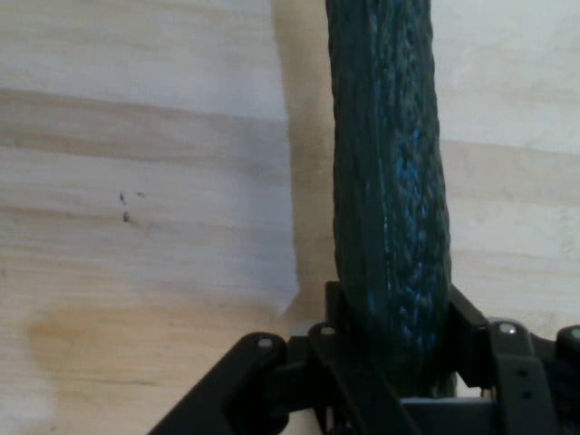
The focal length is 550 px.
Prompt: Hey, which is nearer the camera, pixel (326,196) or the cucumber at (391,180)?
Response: cucumber at (391,180)

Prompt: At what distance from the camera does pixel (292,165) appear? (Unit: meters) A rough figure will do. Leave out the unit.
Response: 0.24

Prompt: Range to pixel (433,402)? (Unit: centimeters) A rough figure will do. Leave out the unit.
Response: 11

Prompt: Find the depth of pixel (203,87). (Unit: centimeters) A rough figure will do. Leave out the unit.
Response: 25

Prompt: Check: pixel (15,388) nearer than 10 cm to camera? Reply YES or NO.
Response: NO.

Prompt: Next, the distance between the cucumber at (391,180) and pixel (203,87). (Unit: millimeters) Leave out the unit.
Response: 125

